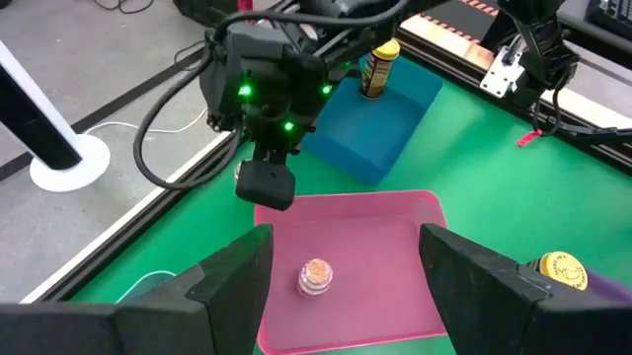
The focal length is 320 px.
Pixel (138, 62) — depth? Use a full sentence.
The camera sees pixel (138, 62) at a depth of 70.3 inches.
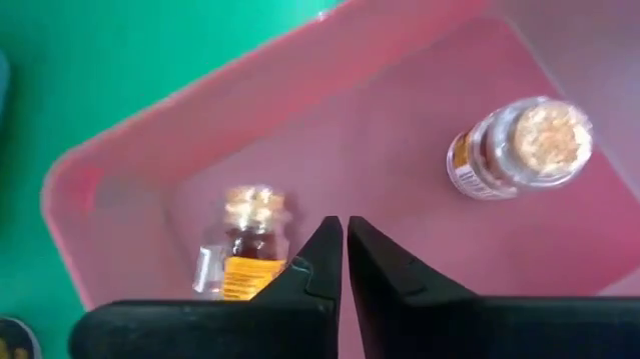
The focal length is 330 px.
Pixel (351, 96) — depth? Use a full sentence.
The camera sees pixel (351, 96) at a depth of 7.5 inches.
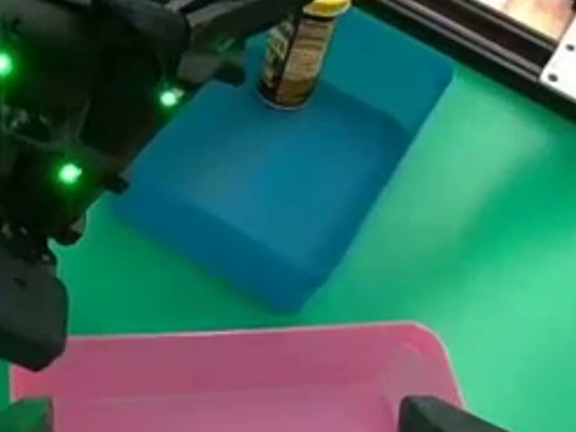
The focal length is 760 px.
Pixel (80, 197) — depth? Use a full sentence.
The camera sees pixel (80, 197) at a depth of 14.0 inches.
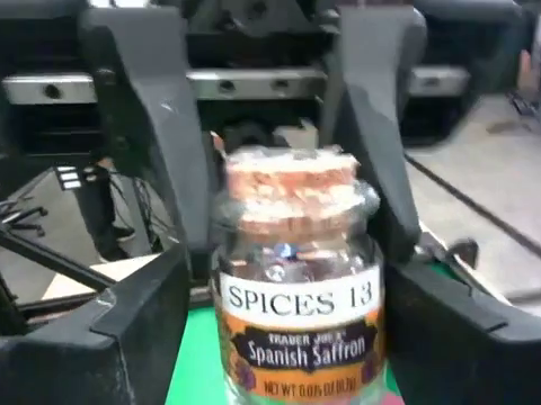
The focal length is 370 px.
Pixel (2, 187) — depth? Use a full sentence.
The camera sees pixel (2, 187) at a depth of 125.7 inches.
